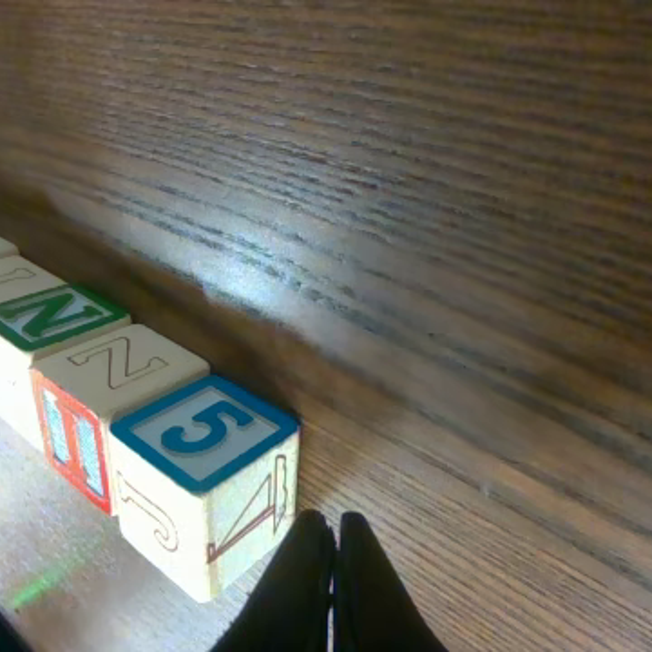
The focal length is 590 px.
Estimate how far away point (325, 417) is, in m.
0.124
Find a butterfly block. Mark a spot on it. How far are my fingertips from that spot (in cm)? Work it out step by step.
Where the fingertips would meet: pixel (326, 540), depth ≈ 9.5 cm
Butterfly block: pixel (201, 446), depth ≈ 12.0 cm
Forward = object depth − fingertip depth = 12.0 − 9.5 = 2.5 cm
Right of the fingertips ≈ -2.5 cm
Down from the fingertips ≈ -1.0 cm
Total distance = √(forward² + right² + down²) = √(2.5² + (-2.5)² + (-1.0)²) = 3.7 cm
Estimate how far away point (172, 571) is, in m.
0.126
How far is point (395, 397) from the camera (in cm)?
10.9
